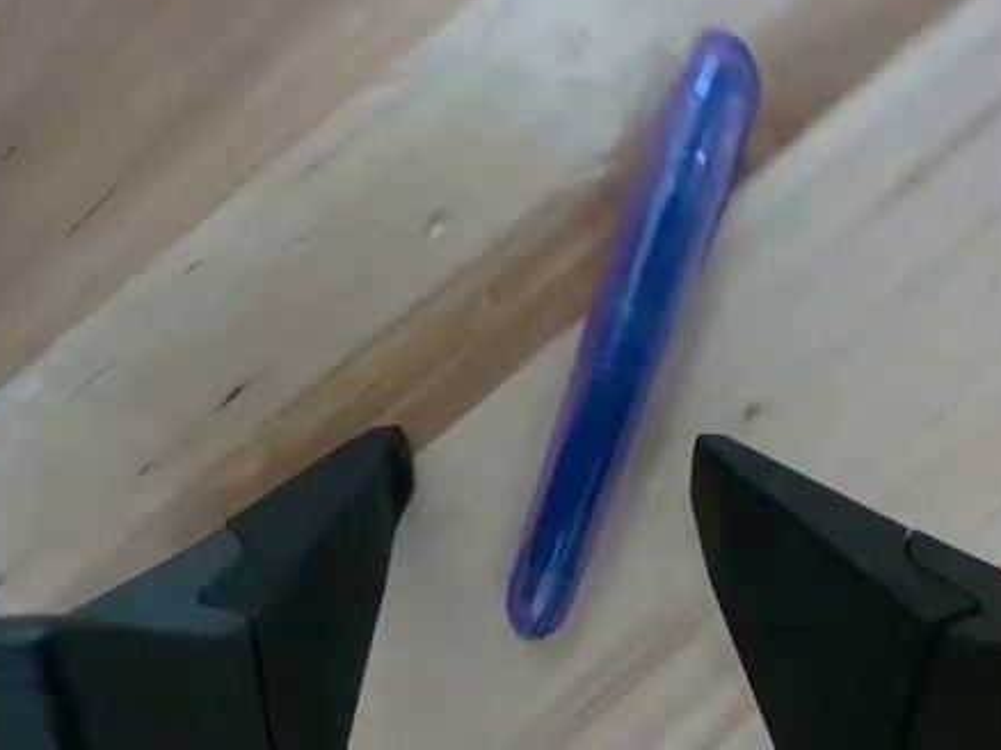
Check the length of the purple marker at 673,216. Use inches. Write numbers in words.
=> Three inches.
